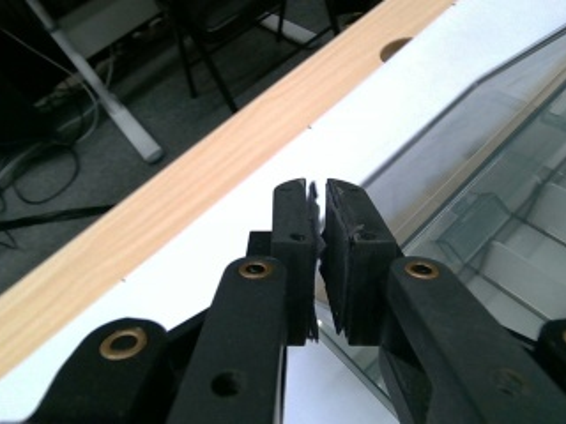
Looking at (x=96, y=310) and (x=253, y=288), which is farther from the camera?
(x=96, y=310)

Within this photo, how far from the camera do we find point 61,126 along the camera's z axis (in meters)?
1.634

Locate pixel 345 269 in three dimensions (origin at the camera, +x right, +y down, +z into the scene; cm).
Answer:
(1.3, 1.2, 8.2)

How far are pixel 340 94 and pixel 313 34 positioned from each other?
4.306 feet

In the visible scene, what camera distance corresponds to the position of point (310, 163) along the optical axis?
31.7 centimetres

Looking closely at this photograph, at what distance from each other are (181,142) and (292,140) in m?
1.147

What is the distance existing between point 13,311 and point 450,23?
0.483 m

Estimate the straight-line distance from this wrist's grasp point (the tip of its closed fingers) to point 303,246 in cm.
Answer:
3.4

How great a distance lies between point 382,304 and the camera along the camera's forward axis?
82mm

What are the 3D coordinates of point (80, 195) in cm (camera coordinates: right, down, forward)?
(-71.9, -6.0, 137.2)

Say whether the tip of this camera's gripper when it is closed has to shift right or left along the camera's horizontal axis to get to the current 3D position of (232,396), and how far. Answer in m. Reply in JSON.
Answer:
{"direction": "left", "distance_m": 0.018}

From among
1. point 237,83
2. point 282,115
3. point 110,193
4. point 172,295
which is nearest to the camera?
point 172,295

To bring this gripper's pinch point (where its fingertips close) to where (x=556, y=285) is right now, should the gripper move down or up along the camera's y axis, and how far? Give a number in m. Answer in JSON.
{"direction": "down", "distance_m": 0.028}

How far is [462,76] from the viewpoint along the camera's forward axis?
0.327 metres

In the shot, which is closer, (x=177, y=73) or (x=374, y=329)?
(x=374, y=329)

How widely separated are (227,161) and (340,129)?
4.51 inches

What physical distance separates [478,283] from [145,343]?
0.219 m

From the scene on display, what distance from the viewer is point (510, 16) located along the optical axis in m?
0.354

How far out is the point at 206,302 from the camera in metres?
0.270

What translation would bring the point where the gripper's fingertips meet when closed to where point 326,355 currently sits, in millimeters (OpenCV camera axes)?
(14, 79, 115)

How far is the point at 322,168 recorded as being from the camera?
31.1 cm

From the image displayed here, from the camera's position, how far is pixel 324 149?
32.1cm

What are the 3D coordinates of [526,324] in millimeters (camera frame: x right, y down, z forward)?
(135, 62, 209)

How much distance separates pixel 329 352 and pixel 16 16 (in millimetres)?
1656

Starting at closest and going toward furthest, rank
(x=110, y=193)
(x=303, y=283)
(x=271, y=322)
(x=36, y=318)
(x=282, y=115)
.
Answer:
(x=271, y=322) → (x=303, y=283) → (x=36, y=318) → (x=282, y=115) → (x=110, y=193)

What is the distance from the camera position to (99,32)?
53.76 inches
